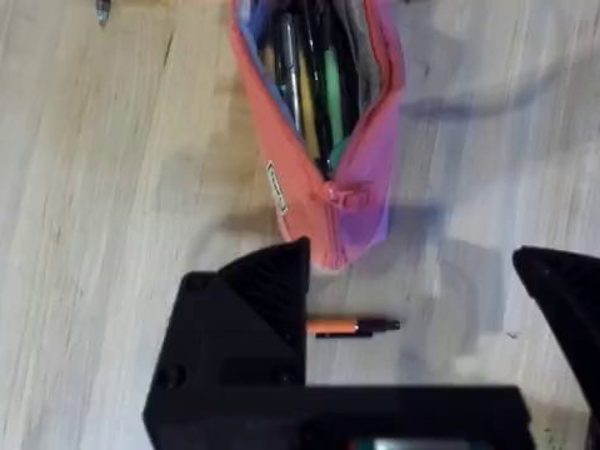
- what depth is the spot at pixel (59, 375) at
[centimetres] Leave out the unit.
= 36.4
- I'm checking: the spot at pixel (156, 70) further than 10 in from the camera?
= yep
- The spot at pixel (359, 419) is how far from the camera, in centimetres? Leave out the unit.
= 9.0
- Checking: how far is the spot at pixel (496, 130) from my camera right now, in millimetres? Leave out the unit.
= 358
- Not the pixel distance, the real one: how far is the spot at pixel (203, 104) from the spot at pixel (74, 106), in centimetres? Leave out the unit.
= 10.8
